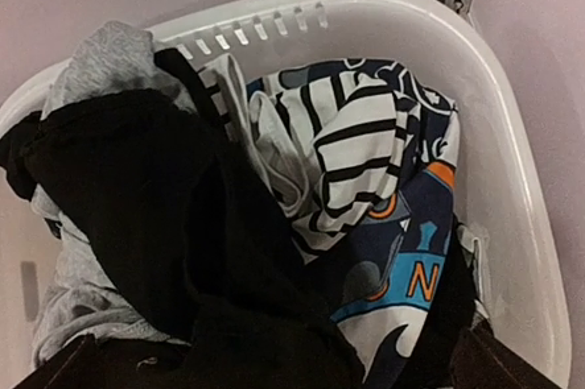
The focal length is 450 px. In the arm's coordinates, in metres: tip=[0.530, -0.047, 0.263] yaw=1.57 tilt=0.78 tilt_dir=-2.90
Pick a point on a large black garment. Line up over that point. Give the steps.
Large black garment: at (185, 228)
Where the gripper would land: (341, 312)
Error right in the image ≈ -0.058 m
Error up in the image ≈ 0.041 m
Image right, in the arm's axes = (cos(yaw), sin(yaw)) = (cos(1.57), sin(1.57)) = (0.001, 1.000)
Image up, in the arm's axes = (-sin(yaw), cos(yaw)) = (-1.000, 0.001)
Move = error right × image right + error up × image up = -0.058 × (0.001, 1.000) + 0.041 × (-1.000, 0.001) = (-0.041, -0.058) m
New position = tip + move = (0.530, -0.047) + (-0.041, -0.058) = (0.489, -0.105) m
Length of the move = √((-0.041)² + (-0.058)²) = 0.071 m
Lined up already (within 0.02 m)? 0.071 ≥ 0.02, so no
